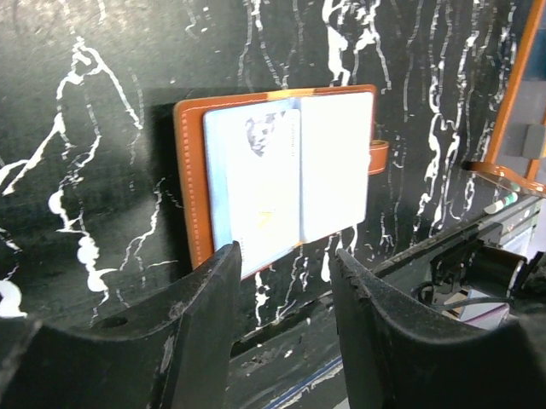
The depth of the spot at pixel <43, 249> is 16 centimetres.
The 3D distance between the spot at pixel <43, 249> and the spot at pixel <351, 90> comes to 19 centimetres.
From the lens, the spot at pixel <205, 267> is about 12 centimetres away.
